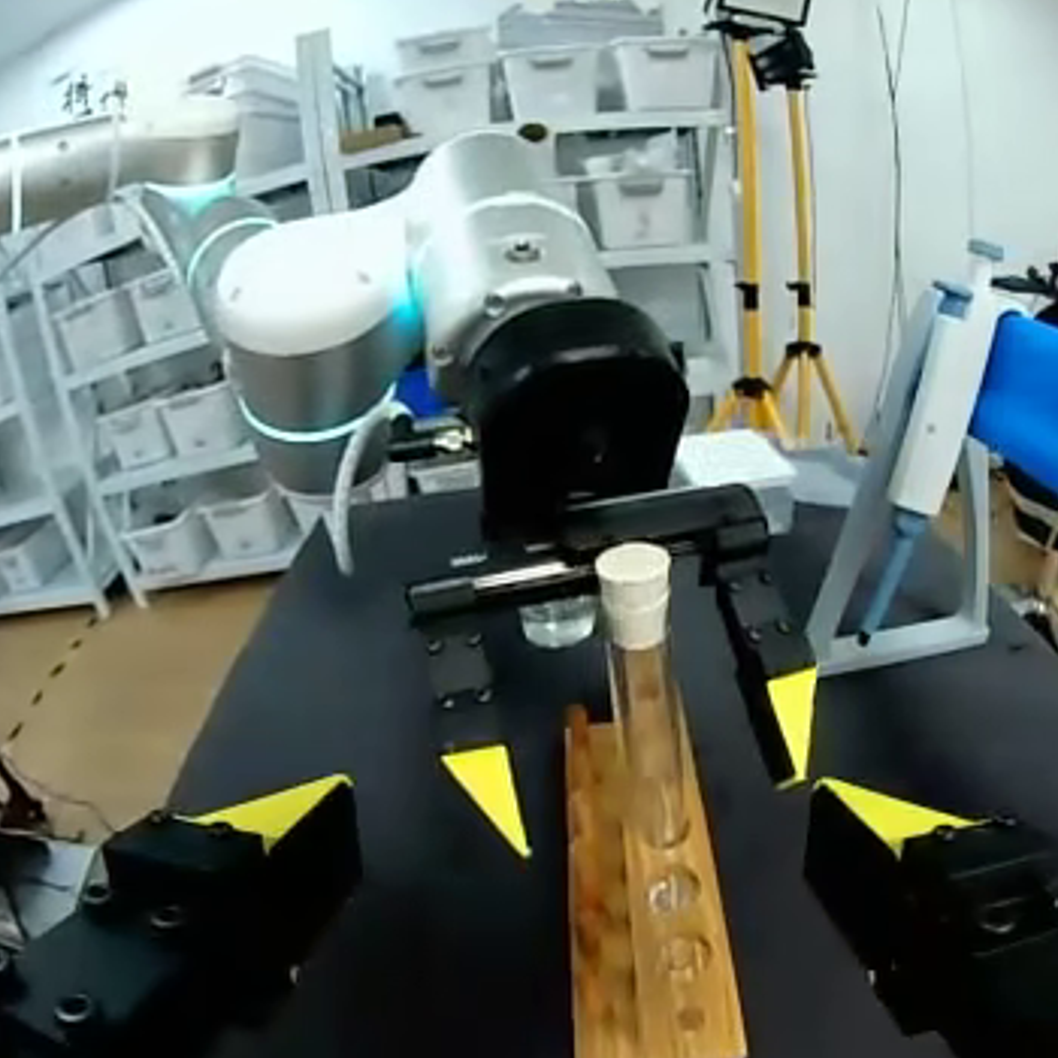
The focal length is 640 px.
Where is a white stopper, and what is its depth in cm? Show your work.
Position in the image: (630, 569)
Edges: (633, 545), (633, 648)
Size in the image = 648 - 545 = 103 px
Real size: about 3.0 cm
Distance from the camera = focal length * real size / size in the image = 640 * 3.0 / 103 = 18.6 cm
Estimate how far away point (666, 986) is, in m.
0.188
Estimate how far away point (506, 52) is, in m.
1.363
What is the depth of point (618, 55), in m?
1.362
